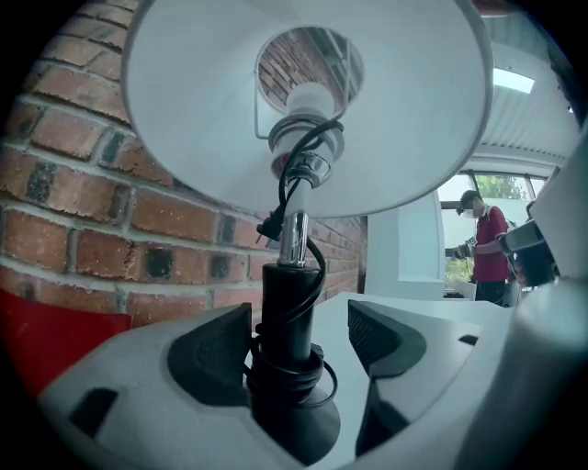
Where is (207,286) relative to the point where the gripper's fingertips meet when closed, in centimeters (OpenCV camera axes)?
(-13.7, 2.0, 6.4)

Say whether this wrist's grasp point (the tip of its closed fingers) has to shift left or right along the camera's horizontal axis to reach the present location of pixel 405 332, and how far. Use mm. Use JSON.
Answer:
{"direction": "right", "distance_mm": 49}

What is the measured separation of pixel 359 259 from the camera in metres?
1.085

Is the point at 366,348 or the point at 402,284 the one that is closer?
the point at 366,348

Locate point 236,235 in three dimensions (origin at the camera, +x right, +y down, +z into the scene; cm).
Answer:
(-9.9, -0.1, 21.8)

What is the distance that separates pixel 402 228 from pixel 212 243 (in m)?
1.185

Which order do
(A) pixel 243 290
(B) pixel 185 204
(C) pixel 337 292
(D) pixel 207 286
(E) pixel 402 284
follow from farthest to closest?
1. (E) pixel 402 284
2. (C) pixel 337 292
3. (A) pixel 243 290
4. (D) pixel 207 286
5. (B) pixel 185 204

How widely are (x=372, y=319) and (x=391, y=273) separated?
1.052m

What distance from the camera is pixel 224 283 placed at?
19.7 centimetres

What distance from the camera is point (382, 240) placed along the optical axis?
954 mm

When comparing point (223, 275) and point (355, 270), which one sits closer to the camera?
point (223, 275)

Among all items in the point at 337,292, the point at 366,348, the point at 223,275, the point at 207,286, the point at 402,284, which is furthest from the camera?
the point at 402,284

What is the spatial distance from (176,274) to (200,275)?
3.3cm

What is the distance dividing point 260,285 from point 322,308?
0.221m

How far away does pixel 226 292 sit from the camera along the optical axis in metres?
0.198

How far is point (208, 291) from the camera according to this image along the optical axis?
17.4 centimetres

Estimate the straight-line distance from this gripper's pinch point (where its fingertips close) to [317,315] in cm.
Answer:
26.8

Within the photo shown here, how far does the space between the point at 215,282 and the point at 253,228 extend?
0.112m

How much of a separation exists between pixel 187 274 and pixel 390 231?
1153mm

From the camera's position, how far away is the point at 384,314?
0.077 m

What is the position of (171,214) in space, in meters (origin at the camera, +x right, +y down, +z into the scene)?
(-0.155, -0.027, 0.137)

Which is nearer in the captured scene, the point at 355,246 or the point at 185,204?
the point at 185,204

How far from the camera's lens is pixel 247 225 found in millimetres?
236

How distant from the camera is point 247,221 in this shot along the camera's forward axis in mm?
236

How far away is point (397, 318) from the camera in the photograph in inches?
2.70

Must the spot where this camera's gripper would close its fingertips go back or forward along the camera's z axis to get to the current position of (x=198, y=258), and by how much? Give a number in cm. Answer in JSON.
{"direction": "forward", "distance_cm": 5.7}

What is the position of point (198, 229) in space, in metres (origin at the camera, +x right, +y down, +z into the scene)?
(-0.134, -0.008, 0.167)
